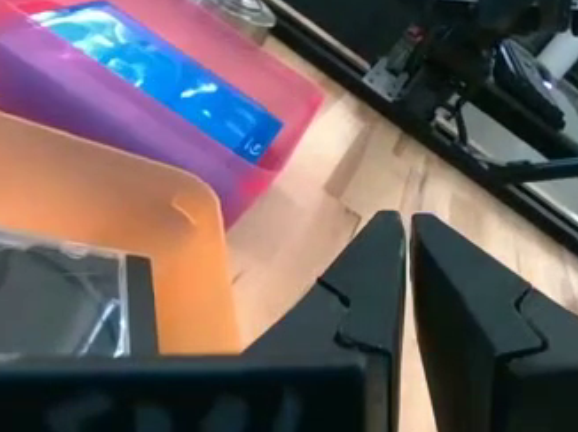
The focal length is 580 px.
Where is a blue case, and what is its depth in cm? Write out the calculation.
Position in the image: (101, 32)
Endpoints: (65, 7), (270, 143)
Size in the image = √((270 − 65)² + (143 − 7)²) = 246 px
Actual size ≈ 17.2 cm
Depth = focal length × actual size / size in the image = 580 × 17.2 / 246 = 40.6 cm
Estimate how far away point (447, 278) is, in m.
0.078
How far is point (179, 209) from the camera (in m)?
0.280
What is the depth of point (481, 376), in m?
0.065
